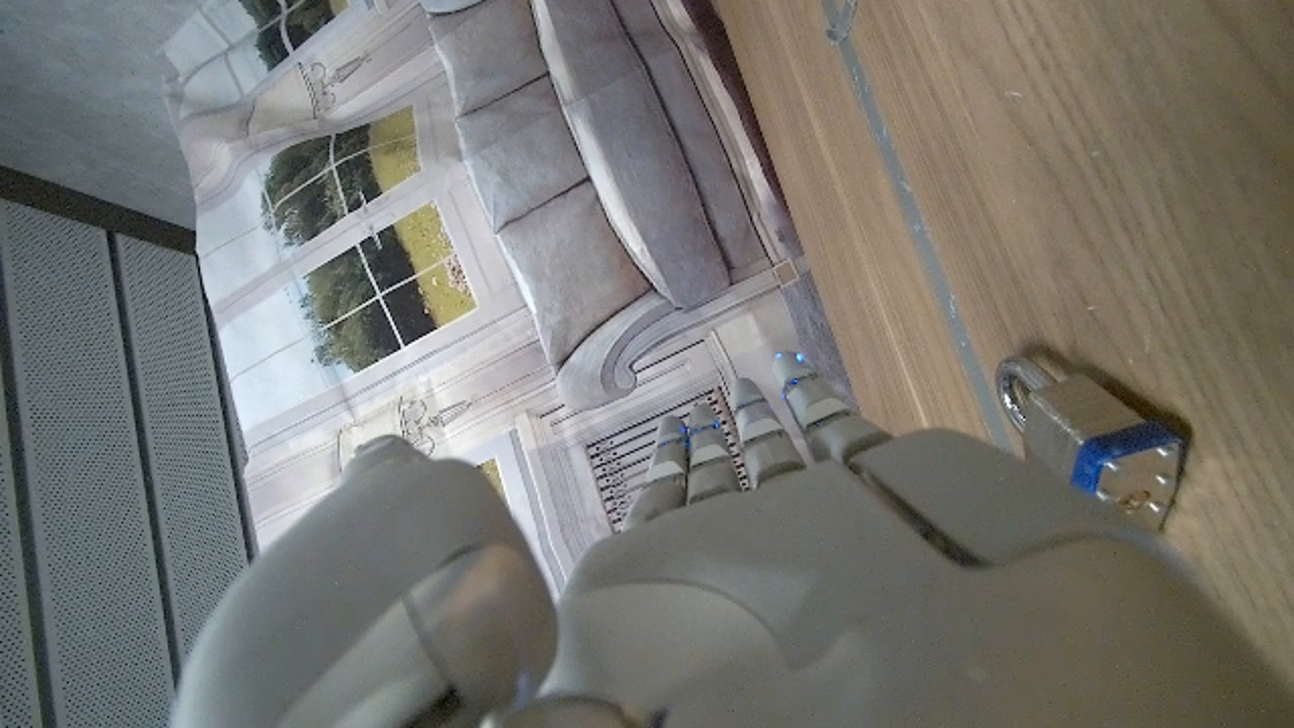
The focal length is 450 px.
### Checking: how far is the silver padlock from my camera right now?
160 mm

